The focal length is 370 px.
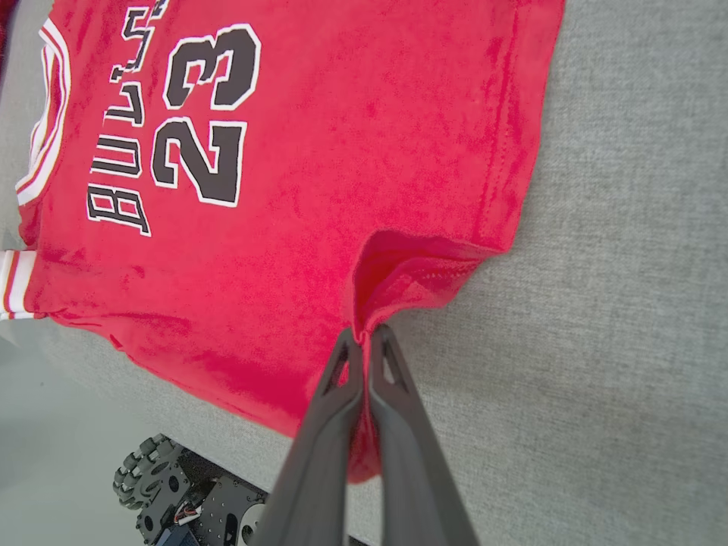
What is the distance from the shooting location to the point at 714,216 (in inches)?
4.19

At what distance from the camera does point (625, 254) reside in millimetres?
115

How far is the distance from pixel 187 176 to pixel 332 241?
0.104 meters

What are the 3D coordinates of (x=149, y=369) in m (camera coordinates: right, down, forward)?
(-0.120, 0.054, 0.203)

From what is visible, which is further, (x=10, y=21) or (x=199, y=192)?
(x=10, y=21)

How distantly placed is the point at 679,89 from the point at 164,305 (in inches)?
9.20

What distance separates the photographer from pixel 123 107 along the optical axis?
244 millimetres

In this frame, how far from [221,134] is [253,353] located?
111 mm

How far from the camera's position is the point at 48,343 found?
298 millimetres

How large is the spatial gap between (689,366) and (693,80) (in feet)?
0.279

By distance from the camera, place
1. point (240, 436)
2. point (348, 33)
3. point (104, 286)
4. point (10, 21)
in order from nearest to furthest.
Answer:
point (348, 33), point (240, 436), point (104, 286), point (10, 21)

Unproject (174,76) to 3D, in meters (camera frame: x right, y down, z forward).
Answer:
(-0.107, -0.111, 0.218)

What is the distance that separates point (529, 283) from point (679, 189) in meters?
0.049

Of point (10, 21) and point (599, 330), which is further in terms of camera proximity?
point (10, 21)

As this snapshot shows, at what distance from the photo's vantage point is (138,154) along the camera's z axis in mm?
230

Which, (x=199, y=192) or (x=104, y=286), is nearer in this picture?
(x=199, y=192)

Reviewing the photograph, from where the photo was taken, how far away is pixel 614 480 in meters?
0.112

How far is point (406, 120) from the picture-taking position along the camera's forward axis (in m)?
0.145

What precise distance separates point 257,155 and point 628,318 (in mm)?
162

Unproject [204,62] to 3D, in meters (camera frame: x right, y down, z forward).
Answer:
(-0.084, -0.111, 0.204)

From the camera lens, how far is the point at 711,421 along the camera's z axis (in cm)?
10.2

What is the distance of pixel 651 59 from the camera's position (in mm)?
117

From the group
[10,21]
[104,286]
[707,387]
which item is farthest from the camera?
[10,21]
